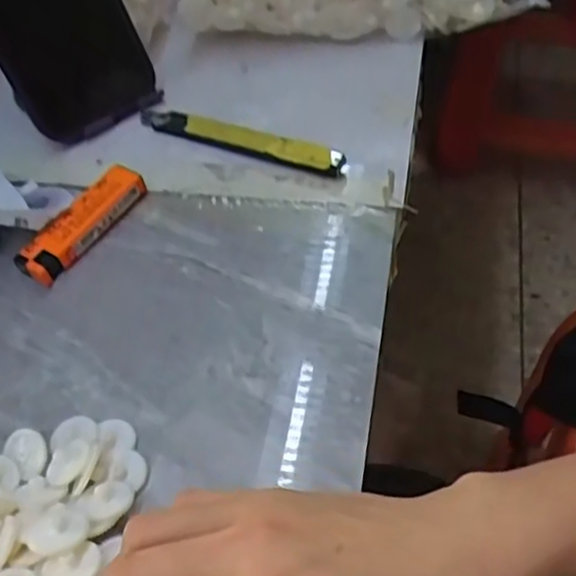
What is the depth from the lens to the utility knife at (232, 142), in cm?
40.8
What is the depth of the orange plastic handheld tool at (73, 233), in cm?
37.7
